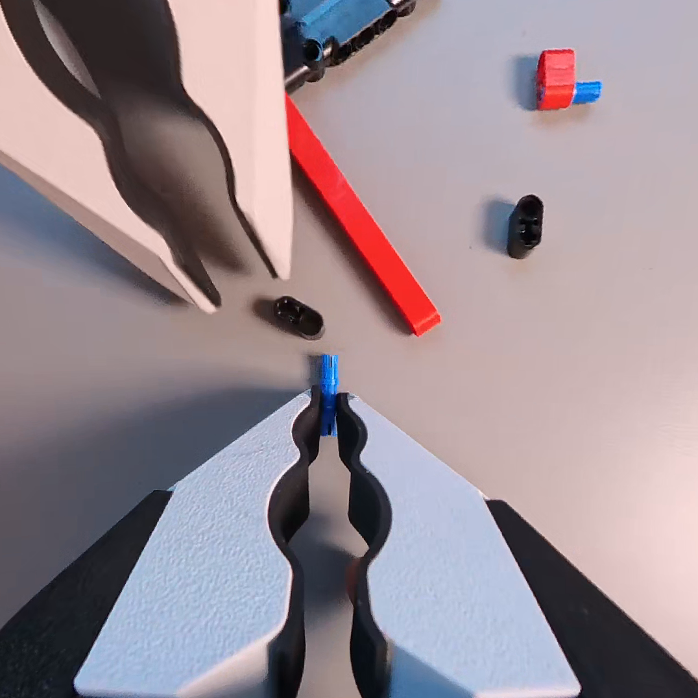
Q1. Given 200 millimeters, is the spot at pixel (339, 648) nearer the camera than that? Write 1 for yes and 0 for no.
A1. 1

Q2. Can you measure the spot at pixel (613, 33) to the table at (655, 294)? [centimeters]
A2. 7.7 centimeters

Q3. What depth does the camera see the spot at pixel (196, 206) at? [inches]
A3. 6.6 inches

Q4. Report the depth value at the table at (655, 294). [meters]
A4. 0.159 meters

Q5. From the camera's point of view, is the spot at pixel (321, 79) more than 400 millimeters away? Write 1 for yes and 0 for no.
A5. 0

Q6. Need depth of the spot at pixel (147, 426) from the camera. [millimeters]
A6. 155 millimeters

